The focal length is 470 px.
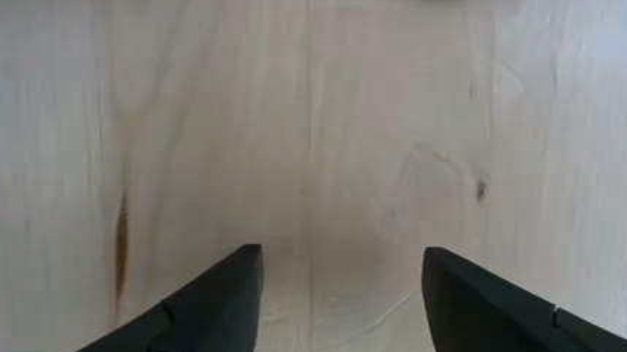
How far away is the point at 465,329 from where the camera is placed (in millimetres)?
84

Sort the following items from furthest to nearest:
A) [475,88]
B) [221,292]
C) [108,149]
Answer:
[475,88] > [108,149] > [221,292]

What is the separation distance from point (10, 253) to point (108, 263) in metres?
0.020

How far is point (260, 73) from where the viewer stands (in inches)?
4.14

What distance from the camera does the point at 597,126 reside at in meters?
0.130

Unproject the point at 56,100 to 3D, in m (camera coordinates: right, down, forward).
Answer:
(-0.053, -0.016, 0.095)

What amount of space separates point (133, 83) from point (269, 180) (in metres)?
0.036

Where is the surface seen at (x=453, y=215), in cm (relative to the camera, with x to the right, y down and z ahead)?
(3.5, 1.0, 12.1)

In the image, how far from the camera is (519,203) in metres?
0.126

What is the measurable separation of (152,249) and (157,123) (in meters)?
0.028

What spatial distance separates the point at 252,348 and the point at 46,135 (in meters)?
0.061

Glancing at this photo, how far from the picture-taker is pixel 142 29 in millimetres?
98

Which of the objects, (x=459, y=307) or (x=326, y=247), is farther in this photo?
(x=326, y=247)

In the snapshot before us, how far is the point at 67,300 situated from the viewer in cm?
9.9

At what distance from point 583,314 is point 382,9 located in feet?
0.334

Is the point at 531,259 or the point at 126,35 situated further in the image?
the point at 531,259

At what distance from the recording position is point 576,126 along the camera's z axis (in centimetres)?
12.8

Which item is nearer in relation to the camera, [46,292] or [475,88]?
[46,292]

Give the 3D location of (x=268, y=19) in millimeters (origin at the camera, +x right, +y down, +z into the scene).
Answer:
(-10, -34, 104)

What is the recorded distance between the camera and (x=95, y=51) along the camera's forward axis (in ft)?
0.315

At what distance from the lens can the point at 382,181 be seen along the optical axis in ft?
0.378

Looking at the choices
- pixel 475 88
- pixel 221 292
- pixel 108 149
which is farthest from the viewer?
pixel 475 88

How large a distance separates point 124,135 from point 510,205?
3.80 inches
